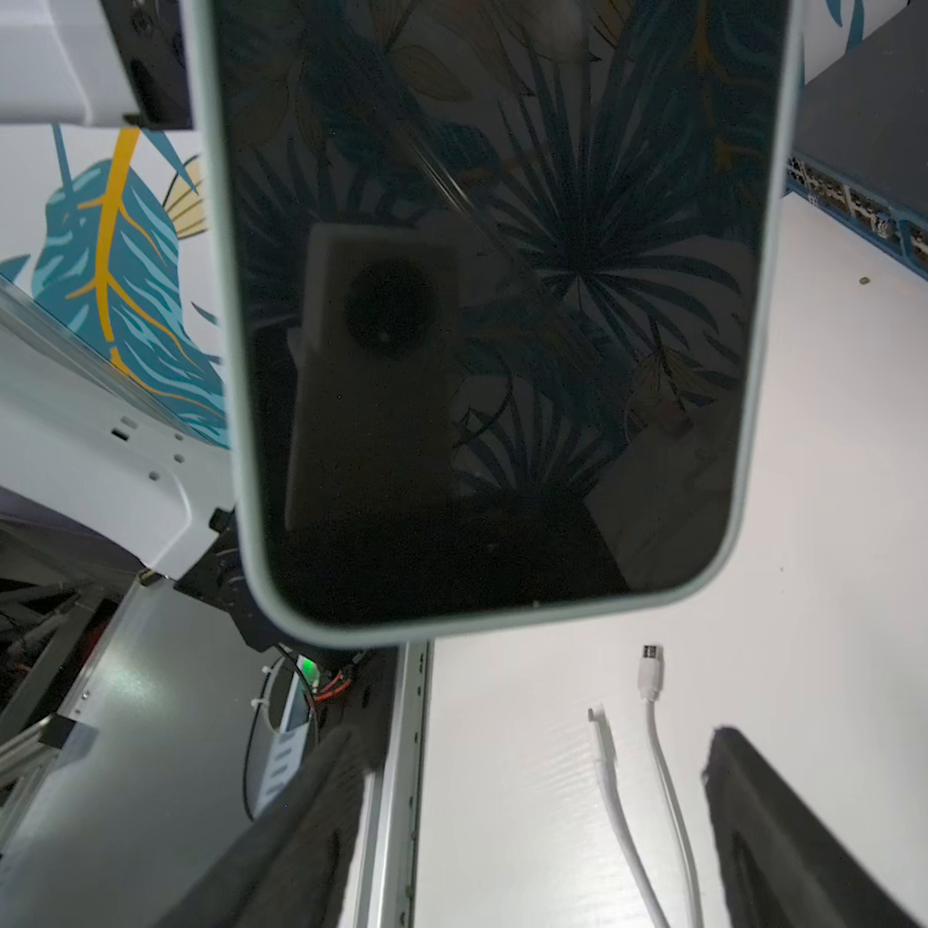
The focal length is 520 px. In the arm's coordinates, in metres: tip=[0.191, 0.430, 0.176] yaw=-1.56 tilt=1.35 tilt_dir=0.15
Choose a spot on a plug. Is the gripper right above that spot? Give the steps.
Plug: pixel (648, 662)
Spot straight below the gripper: (769, 924)
Error right in the image ≈ -0.030 m
Error up in the image ≈ 0.100 m
Image right, in the arm's axes = (cos(yaw), sin(yaw)) = (cos(-1.56), sin(-1.56)) = (0.011, -1.000)
Image up, in the arm's axes = (-sin(yaw), cos(yaw)) = (1.000, 0.011)
Move = error right × image right + error up × image up = -0.030 × (0.011, -1.000) + 0.100 × (1.000, 0.011) = (0.100, 0.031) m
Target = tip + move = (0.191, 0.430) + (0.100, 0.031) = (0.291, 0.461) m
Length of the move = √(0.100² + 0.031²) = 0.105 m
Lined up (within 0.02 m)? 0.105 ≥ 0.02, so no
